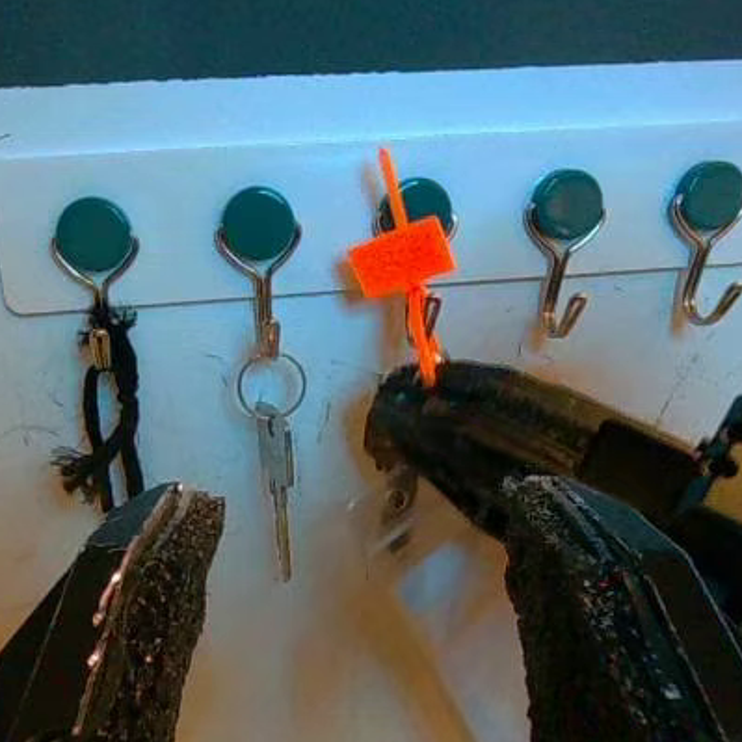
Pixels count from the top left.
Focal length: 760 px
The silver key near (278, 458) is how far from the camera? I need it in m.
Roughly 0.21 m
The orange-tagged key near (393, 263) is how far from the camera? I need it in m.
Roughly 0.19 m
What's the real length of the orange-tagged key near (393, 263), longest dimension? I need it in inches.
Roughly 1 in
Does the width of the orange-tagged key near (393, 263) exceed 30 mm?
No
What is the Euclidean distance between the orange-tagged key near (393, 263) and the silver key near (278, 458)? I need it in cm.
Roughly 6 cm
